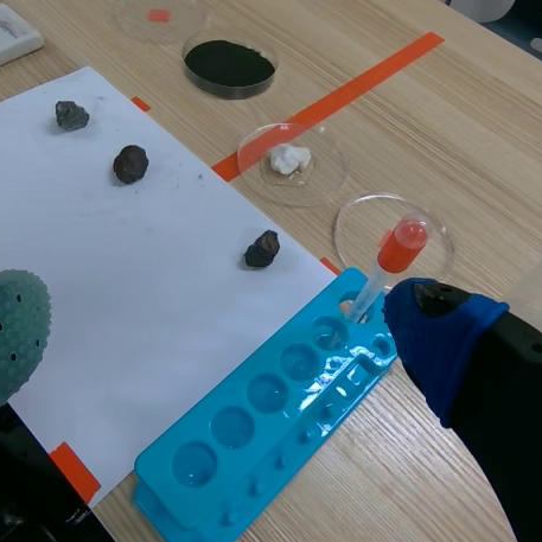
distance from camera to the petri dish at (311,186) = 37.3 cm
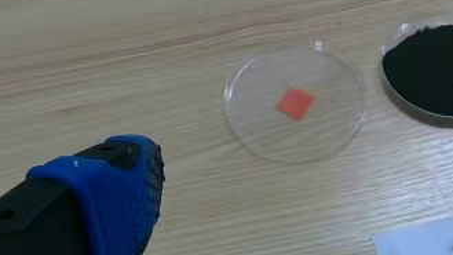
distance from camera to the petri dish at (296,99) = 35.5 cm
